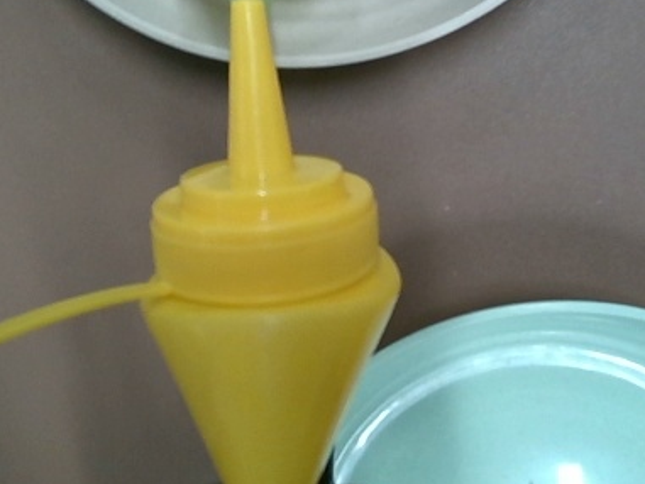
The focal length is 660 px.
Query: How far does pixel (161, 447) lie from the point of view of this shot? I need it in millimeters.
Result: 240 mm
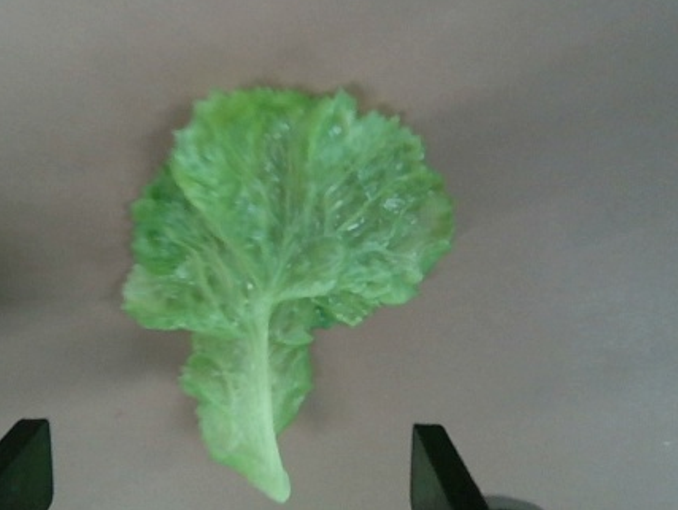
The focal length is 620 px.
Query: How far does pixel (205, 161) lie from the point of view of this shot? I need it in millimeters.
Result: 191 mm
